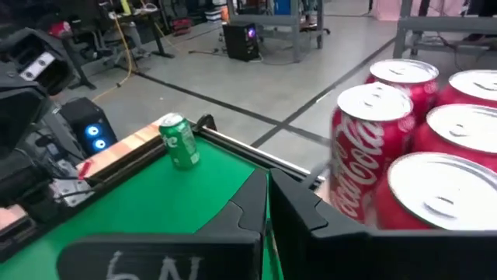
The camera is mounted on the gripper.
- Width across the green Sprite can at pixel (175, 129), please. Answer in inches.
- 2.3 inches.
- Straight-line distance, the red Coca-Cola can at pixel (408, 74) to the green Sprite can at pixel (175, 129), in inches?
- 16.5 inches.
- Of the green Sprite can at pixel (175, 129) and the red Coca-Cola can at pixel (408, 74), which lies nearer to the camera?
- The red Coca-Cola can.
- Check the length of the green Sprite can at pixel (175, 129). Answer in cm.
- 12.8 centimeters.
